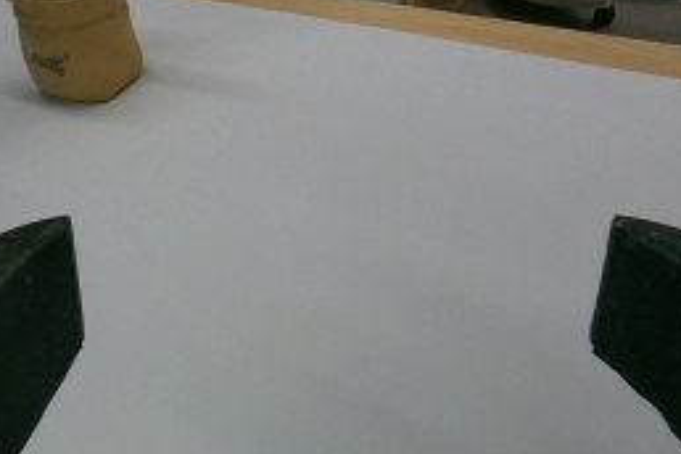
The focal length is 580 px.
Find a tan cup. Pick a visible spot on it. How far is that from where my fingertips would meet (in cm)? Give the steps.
Where the fingertips would meet: pixel (329, 235), depth ≈ 11.2 cm
Tan cup: pixel (80, 48), depth ≈ 38.6 cm
Ahead = object depth − fingertip depth = 38.6 − 11.2 = 27.4 cm
Right of the fingertips ≈ -14.6 cm
Down from the fingertips ≈ -11.0 cm
Straight-line distance = √(ahead² + right² + down²) = √(27.4² + (-14.6)² + (-11.0)²) = 32.9 cm
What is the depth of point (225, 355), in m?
0.240
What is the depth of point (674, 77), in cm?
40.7
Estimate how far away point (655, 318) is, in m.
0.081
